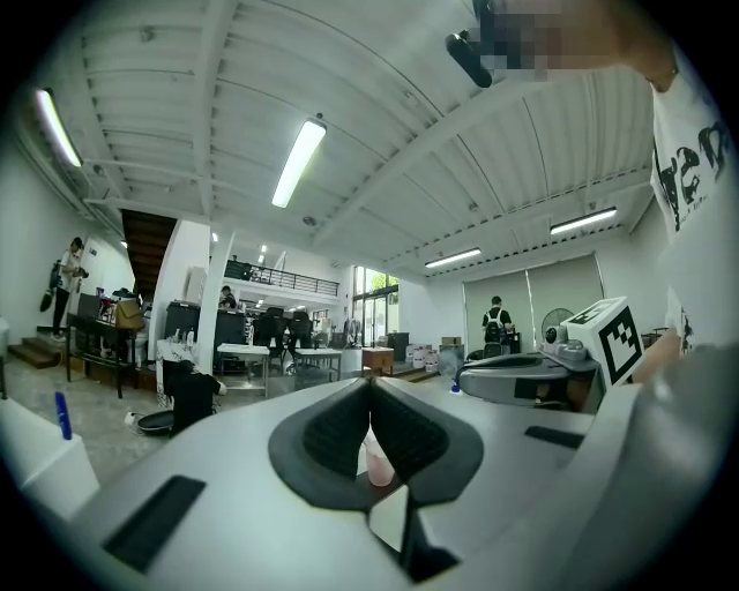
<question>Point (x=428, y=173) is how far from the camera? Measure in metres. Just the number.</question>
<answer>1.9</answer>
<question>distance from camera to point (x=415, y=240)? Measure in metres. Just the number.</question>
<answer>3.5</answer>
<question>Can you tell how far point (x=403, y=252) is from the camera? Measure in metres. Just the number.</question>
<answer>4.1</answer>
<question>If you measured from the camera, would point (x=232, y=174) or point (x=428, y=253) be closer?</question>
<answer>point (x=232, y=174)</answer>
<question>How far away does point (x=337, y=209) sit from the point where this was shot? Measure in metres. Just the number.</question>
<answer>2.6</answer>
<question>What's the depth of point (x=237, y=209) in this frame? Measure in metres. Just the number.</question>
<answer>2.4</answer>
